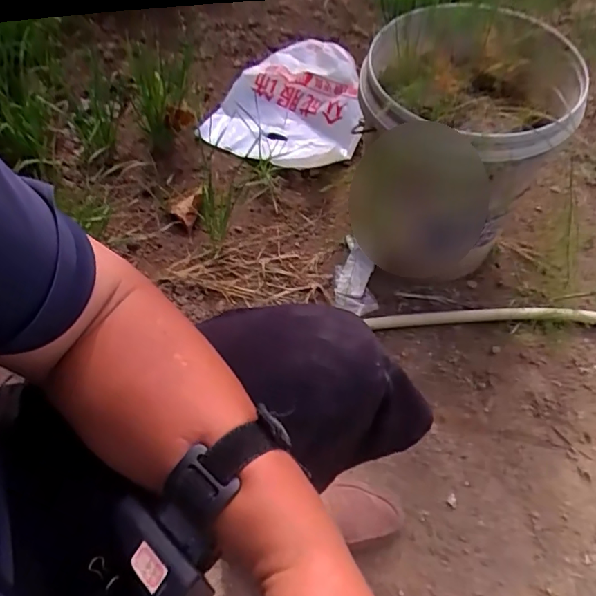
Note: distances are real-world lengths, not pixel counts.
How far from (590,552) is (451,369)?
0.317m

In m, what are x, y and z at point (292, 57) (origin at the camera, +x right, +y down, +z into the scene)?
(-0.014, -0.633, 1.325)

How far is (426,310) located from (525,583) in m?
0.438

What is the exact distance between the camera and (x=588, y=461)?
77.1cm

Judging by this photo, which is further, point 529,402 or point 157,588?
point 529,402

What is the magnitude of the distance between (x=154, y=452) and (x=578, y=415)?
2.458 feet

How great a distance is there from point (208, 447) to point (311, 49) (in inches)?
51.02

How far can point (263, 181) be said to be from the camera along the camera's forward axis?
1.033m

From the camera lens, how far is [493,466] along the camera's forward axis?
0.769 meters

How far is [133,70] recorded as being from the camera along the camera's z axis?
1.116 metres

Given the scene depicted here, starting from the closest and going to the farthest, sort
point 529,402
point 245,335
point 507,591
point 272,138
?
point 245,335 → point 507,591 → point 529,402 → point 272,138

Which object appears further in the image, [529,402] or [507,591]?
[529,402]

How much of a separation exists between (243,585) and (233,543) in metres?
0.499

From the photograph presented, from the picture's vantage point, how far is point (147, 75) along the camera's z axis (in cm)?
109.4

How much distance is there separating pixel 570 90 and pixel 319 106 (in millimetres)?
626

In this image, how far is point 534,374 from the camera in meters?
0.845

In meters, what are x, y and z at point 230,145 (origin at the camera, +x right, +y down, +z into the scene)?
(-0.160, -0.362, 1.195)

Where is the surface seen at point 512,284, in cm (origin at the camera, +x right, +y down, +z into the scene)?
(39.8, -2.5, 93.4)

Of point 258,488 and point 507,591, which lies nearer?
point 258,488

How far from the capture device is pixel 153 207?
1.057 m

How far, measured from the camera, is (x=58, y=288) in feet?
0.921

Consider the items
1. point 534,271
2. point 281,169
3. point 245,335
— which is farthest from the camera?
point 281,169

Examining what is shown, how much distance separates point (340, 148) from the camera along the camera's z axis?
1112 mm
